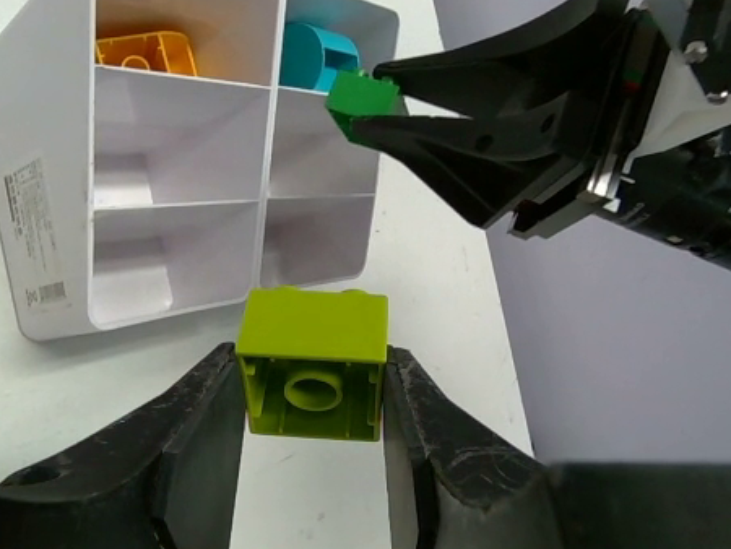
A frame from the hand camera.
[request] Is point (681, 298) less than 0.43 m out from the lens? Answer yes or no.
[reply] No
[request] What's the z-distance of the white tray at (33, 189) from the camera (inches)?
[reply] Approx. 10.9 in
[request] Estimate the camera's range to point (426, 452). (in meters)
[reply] Approx. 0.084 m
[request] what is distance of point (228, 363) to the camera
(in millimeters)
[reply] Approx. 127 mm
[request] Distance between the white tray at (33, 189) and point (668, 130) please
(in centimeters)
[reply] Approx. 25.4 cm
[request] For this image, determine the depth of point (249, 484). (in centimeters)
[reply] Approx. 39.9 cm
